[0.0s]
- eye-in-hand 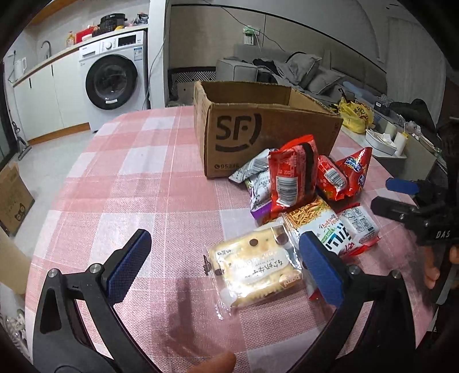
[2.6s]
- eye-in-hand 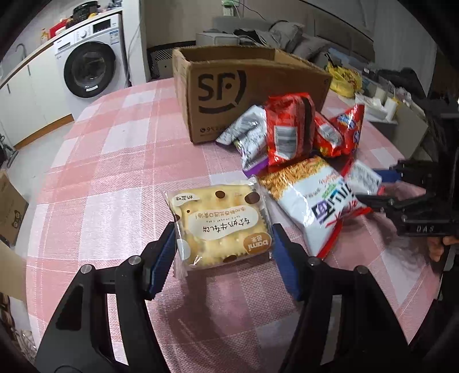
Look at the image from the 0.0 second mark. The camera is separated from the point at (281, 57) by 179 cm.
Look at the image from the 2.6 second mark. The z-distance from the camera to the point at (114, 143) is 22 cm.
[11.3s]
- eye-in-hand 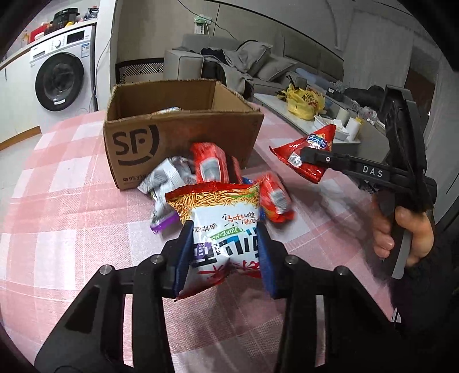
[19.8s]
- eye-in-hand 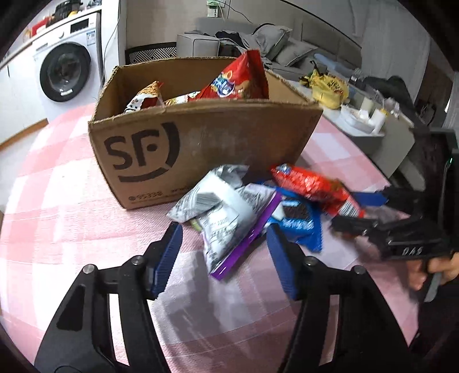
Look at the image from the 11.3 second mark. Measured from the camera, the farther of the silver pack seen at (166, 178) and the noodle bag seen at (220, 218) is the silver pack.
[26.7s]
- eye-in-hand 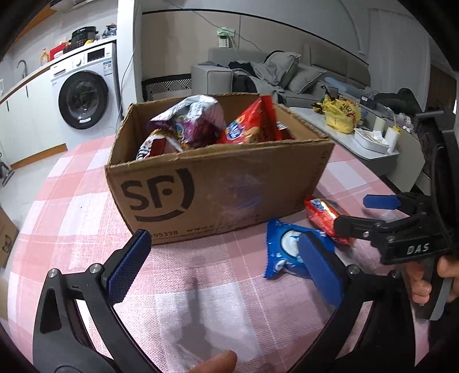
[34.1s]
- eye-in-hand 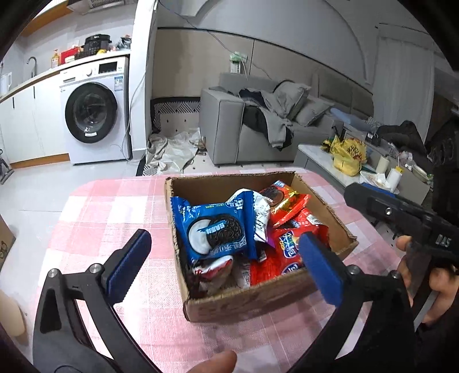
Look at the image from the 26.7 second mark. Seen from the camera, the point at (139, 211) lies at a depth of 14 cm.
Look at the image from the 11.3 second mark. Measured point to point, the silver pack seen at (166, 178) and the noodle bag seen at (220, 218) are 11 cm apart.
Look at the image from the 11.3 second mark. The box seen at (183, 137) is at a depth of 21 cm.
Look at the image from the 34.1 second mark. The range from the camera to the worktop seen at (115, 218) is 29 cm.
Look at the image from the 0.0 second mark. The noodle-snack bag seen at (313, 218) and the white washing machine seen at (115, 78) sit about 183 cm from each other.
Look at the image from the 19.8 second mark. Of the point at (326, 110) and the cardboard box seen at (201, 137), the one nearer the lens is the cardboard box seen at (201, 137).
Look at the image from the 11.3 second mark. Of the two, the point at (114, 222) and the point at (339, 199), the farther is the point at (339, 199).
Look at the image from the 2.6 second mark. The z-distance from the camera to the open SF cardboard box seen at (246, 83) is 18 cm.
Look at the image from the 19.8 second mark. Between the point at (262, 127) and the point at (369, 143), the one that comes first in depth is the point at (262, 127).
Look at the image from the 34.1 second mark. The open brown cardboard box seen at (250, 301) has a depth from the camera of 15 cm.
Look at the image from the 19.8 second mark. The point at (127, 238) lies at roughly 13 cm from the camera.
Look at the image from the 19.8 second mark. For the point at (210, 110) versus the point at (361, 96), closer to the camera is the point at (210, 110).
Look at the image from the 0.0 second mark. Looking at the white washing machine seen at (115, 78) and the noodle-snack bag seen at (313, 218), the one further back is the white washing machine.
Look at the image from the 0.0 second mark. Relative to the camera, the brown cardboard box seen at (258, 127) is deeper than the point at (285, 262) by 8 cm.
